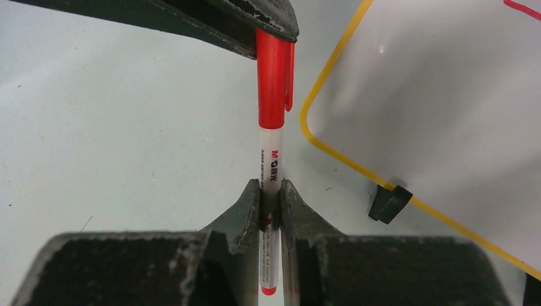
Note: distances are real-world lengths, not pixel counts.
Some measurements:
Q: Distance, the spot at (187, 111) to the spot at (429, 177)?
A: 20.0 centimetres
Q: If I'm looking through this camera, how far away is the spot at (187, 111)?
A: 23.2 centimetres
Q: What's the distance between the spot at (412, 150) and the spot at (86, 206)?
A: 24.2 centimetres
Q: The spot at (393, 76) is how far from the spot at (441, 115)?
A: 4.3 centimetres
